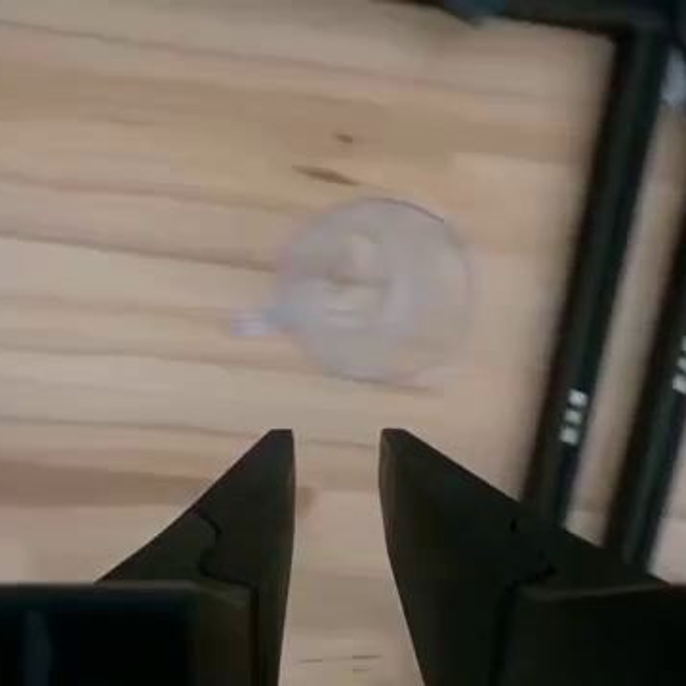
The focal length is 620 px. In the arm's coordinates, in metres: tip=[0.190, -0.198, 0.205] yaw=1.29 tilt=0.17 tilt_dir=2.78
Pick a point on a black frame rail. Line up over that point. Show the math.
Black frame rail: pixel (597, 343)
Going straight down, the gripper lands at: (301, 302)
Error right in the picture ≈ 0.154 m
Error up in the picture ≈ -0.021 m
Picture right, in the arm's axes = (cos(yaw), sin(yaw)) = (cos(1.29), sin(1.29)) = (0.277, 0.961)
Picture up, in the arm's axes = (-sin(yaw), cos(yaw)) = (-0.961, 0.277)
Move = error right · picture right + error up · picture up = 0.154 · (0.277, 0.961) + (-0.021) · (-0.961, 0.277) = (0.063, 0.142) m
New position = tip + move = (0.190, -0.198) + (0.063, 0.142) = (0.253, -0.056) m
Distance to move = √(0.063² + 0.142²) = 0.155 m
Lined up before the move (within 0.02 m)? 0.155 ≥ 0.02, so no
